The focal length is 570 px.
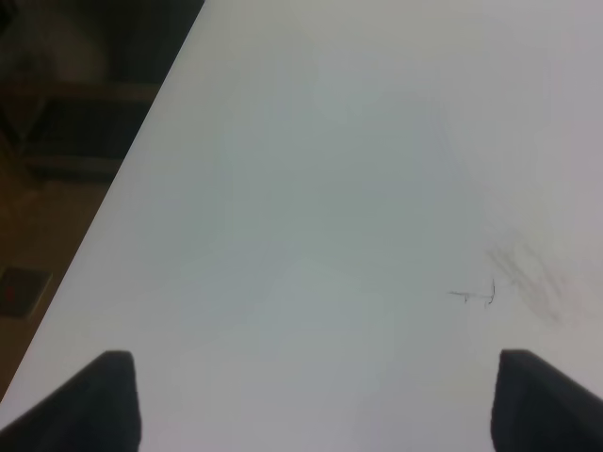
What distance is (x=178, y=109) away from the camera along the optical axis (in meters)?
0.519

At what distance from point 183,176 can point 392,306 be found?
0.205m

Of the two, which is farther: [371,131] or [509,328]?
[371,131]

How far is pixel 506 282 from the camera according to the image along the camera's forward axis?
0.395 metres

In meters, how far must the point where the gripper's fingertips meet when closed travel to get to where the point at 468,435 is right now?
0.251

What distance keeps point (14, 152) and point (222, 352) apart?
1560 mm

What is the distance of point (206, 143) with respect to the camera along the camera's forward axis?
0.492 metres

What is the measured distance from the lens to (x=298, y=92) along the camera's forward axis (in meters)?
0.520

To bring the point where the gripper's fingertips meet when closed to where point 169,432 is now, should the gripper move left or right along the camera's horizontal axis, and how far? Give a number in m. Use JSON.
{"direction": "left", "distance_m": 0.088}

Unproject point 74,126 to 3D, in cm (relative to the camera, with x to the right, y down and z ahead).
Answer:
(-69.2, -30.9, 172.1)

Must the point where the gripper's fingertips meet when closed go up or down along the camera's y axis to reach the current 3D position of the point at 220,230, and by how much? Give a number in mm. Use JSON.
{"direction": "up", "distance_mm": 30}

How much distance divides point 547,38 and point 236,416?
17.18 inches

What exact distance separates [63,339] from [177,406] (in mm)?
98

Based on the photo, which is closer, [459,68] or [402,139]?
[402,139]

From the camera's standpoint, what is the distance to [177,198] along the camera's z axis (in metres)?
0.460

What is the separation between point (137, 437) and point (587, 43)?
54.4 centimetres

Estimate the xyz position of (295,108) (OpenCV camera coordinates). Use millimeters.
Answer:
(-10, -108, 509)

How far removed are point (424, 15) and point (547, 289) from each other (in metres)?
0.315

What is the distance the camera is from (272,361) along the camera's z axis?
0.375 metres

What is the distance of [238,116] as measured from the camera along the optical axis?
1.670ft

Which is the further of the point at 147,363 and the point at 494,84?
the point at 494,84

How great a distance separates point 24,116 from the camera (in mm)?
1760

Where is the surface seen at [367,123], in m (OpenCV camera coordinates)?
(0.053, -0.091, 0.492)

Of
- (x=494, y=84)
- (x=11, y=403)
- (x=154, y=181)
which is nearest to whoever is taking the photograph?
(x=11, y=403)

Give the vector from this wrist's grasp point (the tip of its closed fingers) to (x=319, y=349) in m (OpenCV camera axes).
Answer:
(0.005, 0.049, 0.253)

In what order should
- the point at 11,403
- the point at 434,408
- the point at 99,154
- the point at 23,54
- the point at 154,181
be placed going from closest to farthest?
the point at 434,408 → the point at 11,403 → the point at 154,181 → the point at 99,154 → the point at 23,54

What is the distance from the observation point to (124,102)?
5.786 ft
